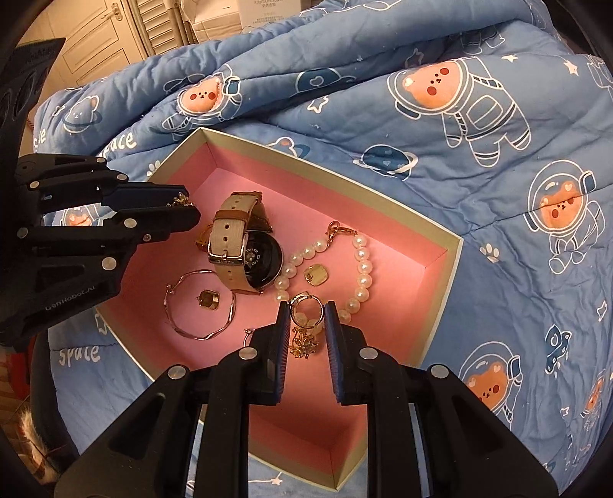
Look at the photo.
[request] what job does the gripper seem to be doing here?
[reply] Sorting jewelry in a box
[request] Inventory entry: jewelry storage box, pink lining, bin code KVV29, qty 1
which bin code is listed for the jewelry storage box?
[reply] The bin code listed is KVV29.
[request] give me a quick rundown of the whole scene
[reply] A black gripper holds a ring over an open box with a pink interior, which has a watch, a pearl bracelet and other jewelry in it. The box sits on blue bedding printed with cartoon astronauts, planets and stars. A pale door and some boxes are visible at the top left.
[request] Between the spot at <381, 181> and the spot at <179, 351>, which is further from where the shot was taken?
[reply] The spot at <381, 181>.
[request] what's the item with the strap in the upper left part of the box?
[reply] It's a wristwatch with a black face and a tan and brown strap.
[request] How far back from the lens is the blue astronaut-print quilt at <498, 172> (cm)?
[reply] About 13.2 cm.
